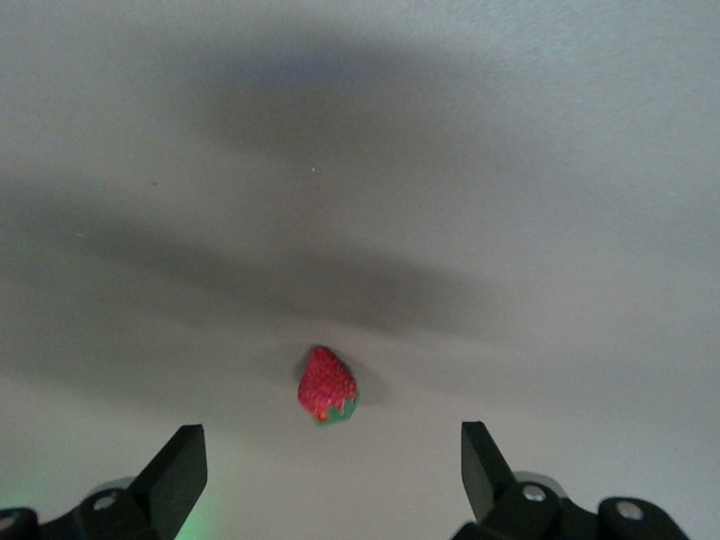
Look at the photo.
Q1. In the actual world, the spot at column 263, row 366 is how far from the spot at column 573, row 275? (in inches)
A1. about 6.4 in

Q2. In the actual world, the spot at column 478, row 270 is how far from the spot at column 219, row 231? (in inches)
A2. about 4.7 in

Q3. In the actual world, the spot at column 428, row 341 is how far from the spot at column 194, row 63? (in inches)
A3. about 6.2 in

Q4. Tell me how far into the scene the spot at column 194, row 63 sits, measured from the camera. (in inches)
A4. about 6.3 in

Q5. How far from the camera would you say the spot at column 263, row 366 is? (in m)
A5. about 0.237 m

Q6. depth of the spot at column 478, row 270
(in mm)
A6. about 196 mm

